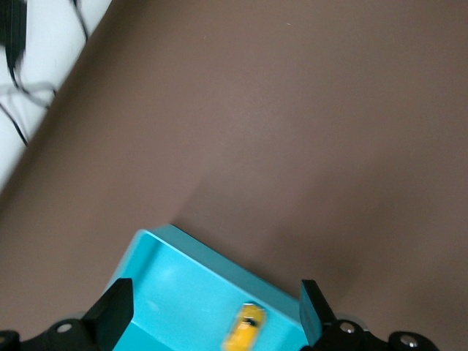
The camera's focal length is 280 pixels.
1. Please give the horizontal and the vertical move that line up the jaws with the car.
1.1 inches right, 9.7 inches down
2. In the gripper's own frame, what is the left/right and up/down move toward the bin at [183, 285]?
3.7 inches left, 7.0 inches down
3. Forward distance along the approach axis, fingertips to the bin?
About 14.5 inches
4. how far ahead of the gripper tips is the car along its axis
About 13.2 inches
